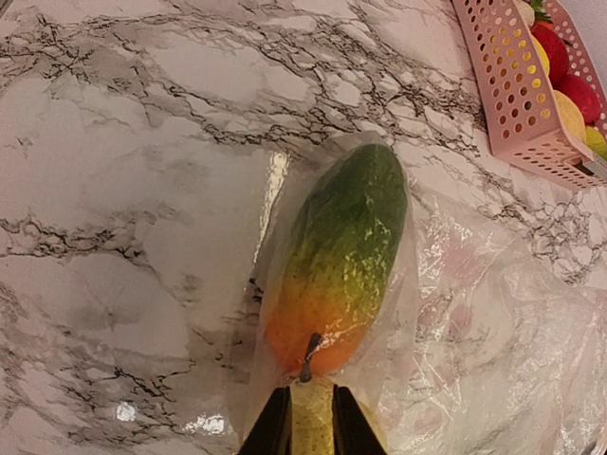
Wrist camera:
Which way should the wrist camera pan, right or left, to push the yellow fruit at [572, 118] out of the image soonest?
left
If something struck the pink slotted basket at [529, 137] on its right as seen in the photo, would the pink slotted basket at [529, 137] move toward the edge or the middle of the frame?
the middle
